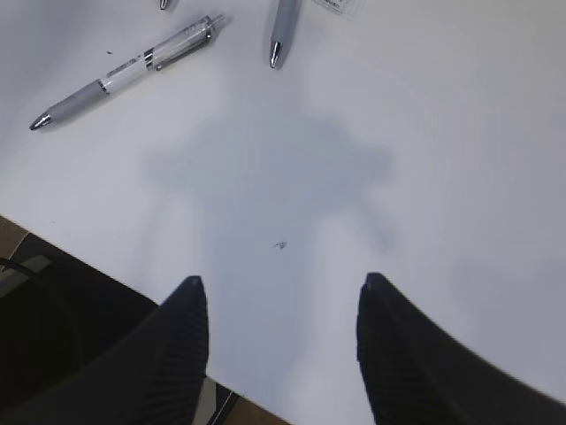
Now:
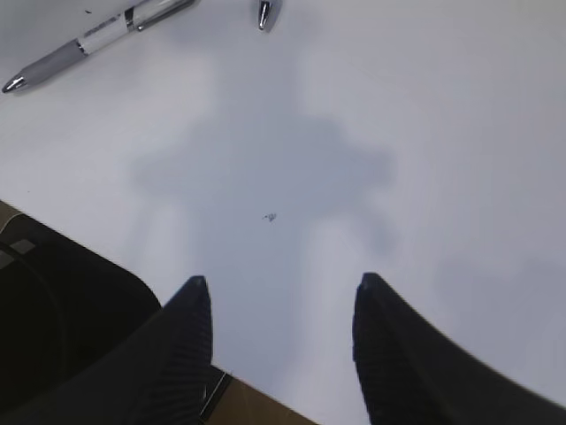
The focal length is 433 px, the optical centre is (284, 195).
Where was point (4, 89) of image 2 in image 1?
[32, 127]
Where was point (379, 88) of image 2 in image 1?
[385, 121]
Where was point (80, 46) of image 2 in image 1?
[103, 86]
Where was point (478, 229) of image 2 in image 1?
[481, 257]
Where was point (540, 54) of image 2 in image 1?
[539, 88]
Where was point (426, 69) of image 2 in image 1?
[429, 103]
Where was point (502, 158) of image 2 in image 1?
[504, 188]
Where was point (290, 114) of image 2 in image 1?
[300, 147]
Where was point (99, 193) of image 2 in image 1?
[120, 223]
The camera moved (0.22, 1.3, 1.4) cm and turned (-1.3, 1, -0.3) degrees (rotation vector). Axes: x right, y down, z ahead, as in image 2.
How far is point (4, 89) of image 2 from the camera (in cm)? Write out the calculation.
Match in image 1: (32, 127)
Lens distortion: small
With the camera's turn undone = (32, 127) rotated by (1.3, -1, 0.3) degrees = (21, 115)
Parallax in y = 115 − 89 = 26 px
Pixels from centre = 115 − 195 = -80 px
Depth = (focal length × move down − pixels from centre × move ahead) / parallax = (433 × 1.3 − (-80) × 1.4) / 26 = (562.9 − (-112)) / 26 = 674.9 / 26 = 26.0 cm
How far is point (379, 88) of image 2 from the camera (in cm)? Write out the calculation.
Match in image 1: (385, 121)
Lens distortion: small
With the camera's turn undone = (385, 121) rotated by (1.3, -1, 0.3) degrees = (378, 112)
Parallax in y = 112 − 88 = 24 px
Pixels from centre = 112 − 195 = -83 px
Depth = (focal length × move down − pixels from centre × move ahead) / parallax = (433 × 1.3 − (-83) × 1.4) / 24 = (562.9 − (-116.2)) / 24 = 679.1 / 24 = 28.3 cm
